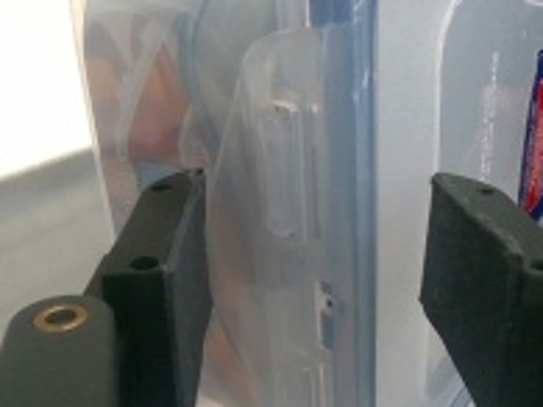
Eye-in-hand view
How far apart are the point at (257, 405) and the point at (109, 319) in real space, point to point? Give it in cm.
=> Looks like 8.6 cm.
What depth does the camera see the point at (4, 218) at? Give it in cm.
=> It's about 36.4 cm away.
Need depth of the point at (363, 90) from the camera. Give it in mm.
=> Its depth is about 98 mm.
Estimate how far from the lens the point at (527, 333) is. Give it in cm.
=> Somewhere near 8.1 cm.
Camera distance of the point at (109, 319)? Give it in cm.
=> Estimated at 7.7 cm.
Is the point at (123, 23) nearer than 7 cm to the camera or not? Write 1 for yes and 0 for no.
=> 0
